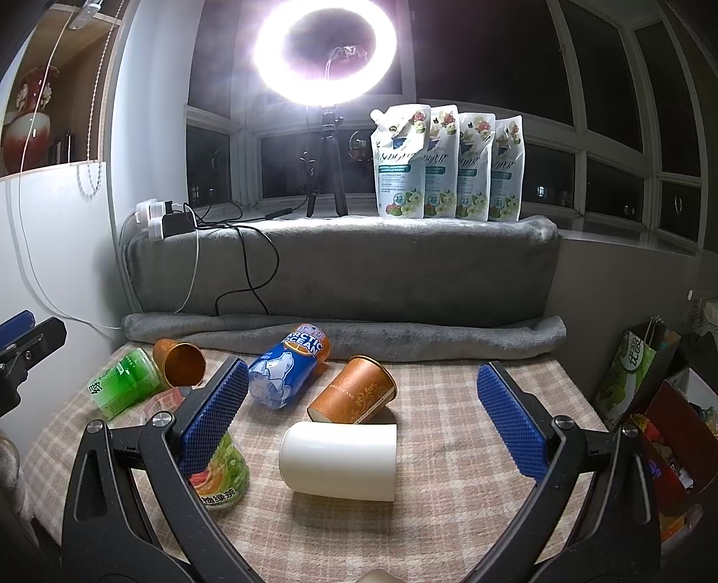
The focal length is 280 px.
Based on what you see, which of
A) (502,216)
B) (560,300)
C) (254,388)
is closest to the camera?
(254,388)

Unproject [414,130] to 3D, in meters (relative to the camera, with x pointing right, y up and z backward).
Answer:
(0.097, 0.277, -0.439)

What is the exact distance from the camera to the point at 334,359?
1.360 feet

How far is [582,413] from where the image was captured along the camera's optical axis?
244 mm

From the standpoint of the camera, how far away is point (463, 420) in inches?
11.27

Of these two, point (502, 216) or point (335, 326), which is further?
point (502, 216)

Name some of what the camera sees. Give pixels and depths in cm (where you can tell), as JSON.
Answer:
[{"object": "glazed bay window", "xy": [605, 148]}, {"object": "counter", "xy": [448, 493], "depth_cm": 19.4}, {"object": "ring light", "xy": [325, 49]}, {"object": "white cup", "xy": [339, 459], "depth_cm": 18.3}, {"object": "grey blanket", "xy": [340, 273], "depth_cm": 41.6}]

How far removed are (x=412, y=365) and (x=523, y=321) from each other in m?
0.21

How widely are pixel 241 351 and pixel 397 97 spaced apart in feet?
3.60

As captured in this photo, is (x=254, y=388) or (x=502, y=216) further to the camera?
(x=502, y=216)

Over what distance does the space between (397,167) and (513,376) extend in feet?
1.31

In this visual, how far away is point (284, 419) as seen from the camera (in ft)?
0.98

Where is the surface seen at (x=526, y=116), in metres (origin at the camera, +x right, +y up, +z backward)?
(0.761, 0.771, -0.932)

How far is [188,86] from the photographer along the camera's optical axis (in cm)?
57.1

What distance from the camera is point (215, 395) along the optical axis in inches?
3.10

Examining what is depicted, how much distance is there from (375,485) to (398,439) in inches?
4.08

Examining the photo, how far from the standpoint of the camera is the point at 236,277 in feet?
1.41

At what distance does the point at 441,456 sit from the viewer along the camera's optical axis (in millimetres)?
240
